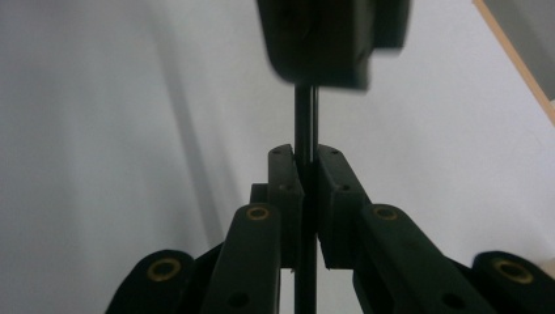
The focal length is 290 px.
what is distance of the thin dark rod @ (304, 118) to the camera
Answer in a sentence.
The distance between the lens and the thin dark rod @ (304, 118) is 9.5 cm.
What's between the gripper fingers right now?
A thin dark rod is between the fingertips.
Is distance camera to point (318, 237) smaller than 20 cm?
Yes
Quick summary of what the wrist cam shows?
A black two-finger gripper is closed around a thin dark upright rod with a blurry dark blocky piece at the top of the view, against a pale whitish surface.
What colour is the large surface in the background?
It's a pale whitish grey.
